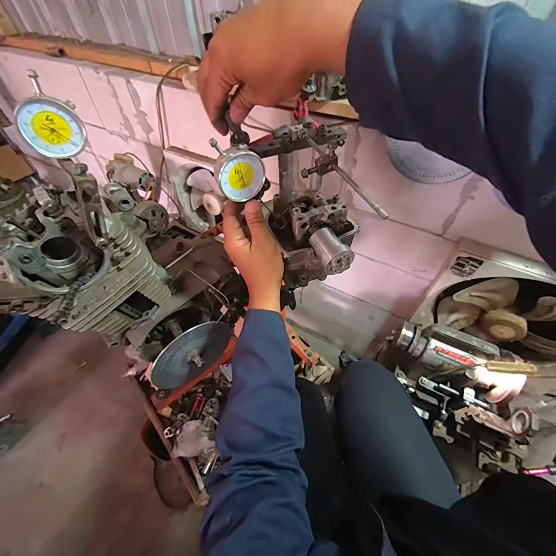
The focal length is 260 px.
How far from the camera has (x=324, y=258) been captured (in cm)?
34.2

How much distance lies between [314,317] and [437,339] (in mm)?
666

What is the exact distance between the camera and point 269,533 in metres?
0.251

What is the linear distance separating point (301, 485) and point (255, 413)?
0.102m

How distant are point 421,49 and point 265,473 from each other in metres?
0.416

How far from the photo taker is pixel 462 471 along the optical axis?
2.403ft

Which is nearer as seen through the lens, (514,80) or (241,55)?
(514,80)

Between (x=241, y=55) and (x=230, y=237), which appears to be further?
(x=230, y=237)

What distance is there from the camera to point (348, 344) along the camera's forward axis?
48.99 inches

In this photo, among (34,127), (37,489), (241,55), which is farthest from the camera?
(37,489)

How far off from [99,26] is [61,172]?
46.45 inches

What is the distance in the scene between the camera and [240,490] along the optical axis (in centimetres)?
29.3

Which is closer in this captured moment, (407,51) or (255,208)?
(407,51)

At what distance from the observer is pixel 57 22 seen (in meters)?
1.054

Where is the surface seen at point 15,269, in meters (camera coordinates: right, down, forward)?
(-0.302, -0.009, 0.303)

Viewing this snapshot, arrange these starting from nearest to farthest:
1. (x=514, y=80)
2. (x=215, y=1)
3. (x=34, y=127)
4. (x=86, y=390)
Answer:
1. (x=514, y=80)
2. (x=34, y=127)
3. (x=215, y=1)
4. (x=86, y=390)

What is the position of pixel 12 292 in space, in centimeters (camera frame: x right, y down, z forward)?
(-28.4, 1.5, 28.3)

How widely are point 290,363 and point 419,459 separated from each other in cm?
36.6

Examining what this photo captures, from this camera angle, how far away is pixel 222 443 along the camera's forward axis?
331 mm

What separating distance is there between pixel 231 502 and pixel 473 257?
63.9cm

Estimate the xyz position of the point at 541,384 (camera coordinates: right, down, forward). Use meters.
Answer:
(0.764, 0.310, 0.766)

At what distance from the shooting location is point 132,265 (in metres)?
0.370

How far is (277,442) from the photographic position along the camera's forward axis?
324 mm
